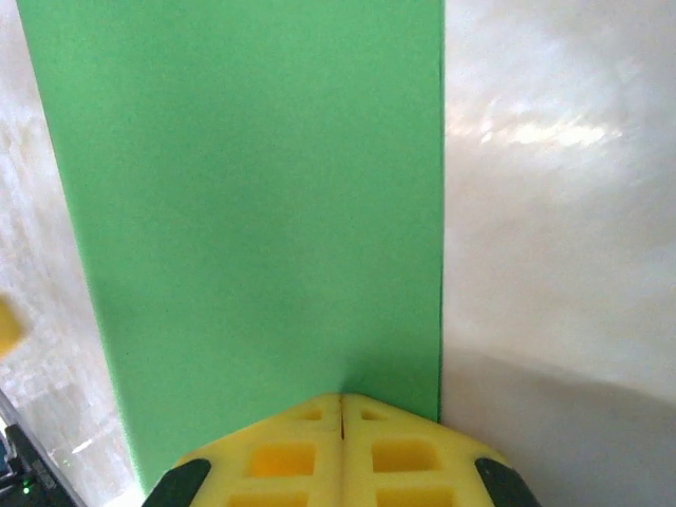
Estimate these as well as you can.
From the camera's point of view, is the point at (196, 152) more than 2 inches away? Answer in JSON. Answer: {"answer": true}
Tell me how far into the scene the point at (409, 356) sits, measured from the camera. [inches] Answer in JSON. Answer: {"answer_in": 3.1}
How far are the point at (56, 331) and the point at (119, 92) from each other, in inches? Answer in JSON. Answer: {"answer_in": 7.3}
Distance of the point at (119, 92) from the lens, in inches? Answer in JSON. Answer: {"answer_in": 4.2}
